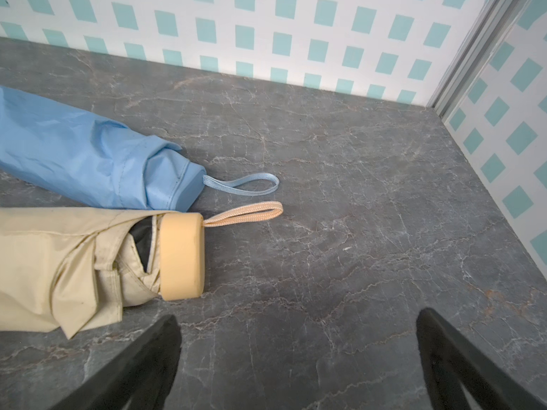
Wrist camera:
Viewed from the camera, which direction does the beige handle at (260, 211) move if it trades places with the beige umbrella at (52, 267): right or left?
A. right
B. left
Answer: B
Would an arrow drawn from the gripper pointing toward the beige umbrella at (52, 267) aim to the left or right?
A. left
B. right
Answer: A
